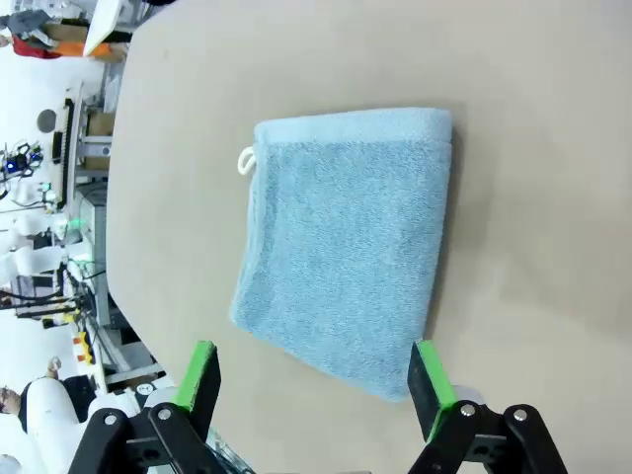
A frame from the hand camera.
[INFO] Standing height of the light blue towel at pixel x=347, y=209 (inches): 0.8
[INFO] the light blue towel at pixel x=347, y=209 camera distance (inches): 9.1
